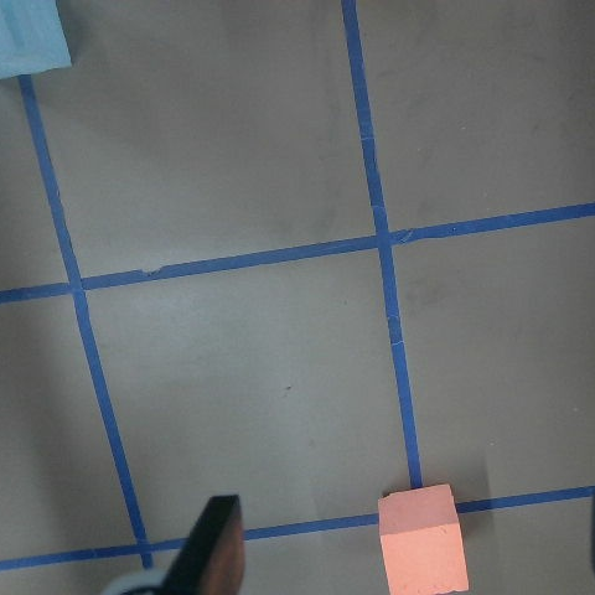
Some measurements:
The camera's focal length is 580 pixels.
**Moving forward 10 cm along where it's aimed, does the hand stay short of the block at column 419, row 521? (Y/N)**
Y.

**Please report the left/right offset of the block at column 419, row 521 from the gripper. Reply in plain English.**
Approximately 2.5 cm to the right.

